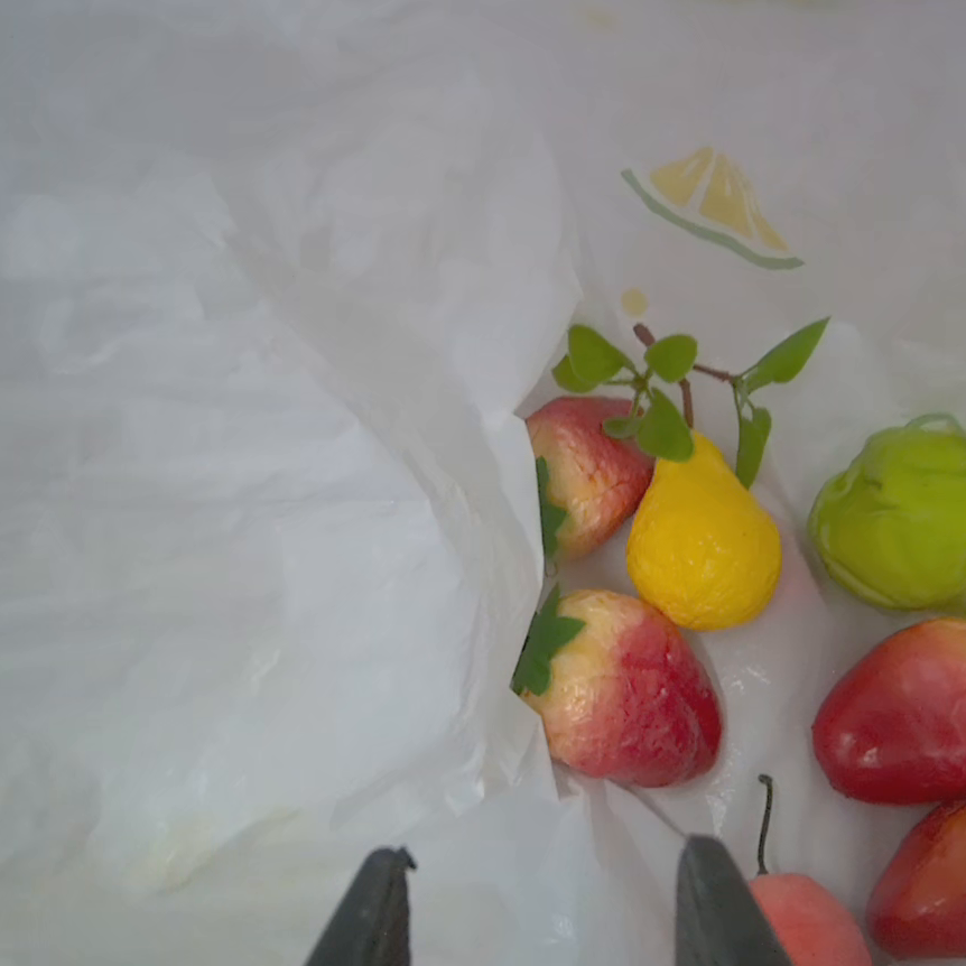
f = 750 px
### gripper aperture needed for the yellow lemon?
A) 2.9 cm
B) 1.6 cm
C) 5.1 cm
C

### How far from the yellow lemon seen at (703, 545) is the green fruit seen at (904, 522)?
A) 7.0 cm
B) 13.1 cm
A

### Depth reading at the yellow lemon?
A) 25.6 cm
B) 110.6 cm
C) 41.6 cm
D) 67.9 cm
A

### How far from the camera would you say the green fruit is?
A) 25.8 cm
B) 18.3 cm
A

